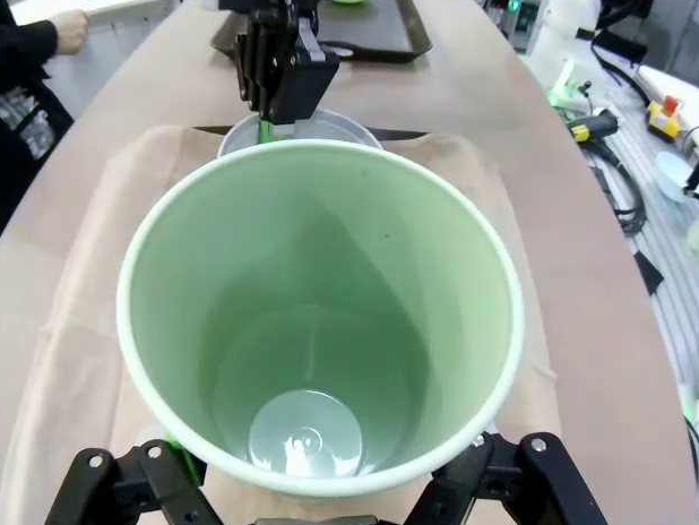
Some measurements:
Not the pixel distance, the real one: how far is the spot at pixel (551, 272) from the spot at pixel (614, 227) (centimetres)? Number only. 10.8
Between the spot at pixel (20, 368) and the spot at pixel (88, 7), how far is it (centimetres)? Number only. 104.3
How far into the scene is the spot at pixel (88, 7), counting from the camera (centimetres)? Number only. 77.9
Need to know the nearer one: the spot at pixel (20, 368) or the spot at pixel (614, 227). spot at pixel (20, 368)
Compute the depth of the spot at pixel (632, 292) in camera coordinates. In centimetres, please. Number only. 29.2
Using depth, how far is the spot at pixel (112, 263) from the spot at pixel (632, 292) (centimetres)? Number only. 41.5
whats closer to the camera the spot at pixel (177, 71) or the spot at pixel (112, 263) spot at pixel (112, 263)
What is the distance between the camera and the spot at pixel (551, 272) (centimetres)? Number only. 30.0
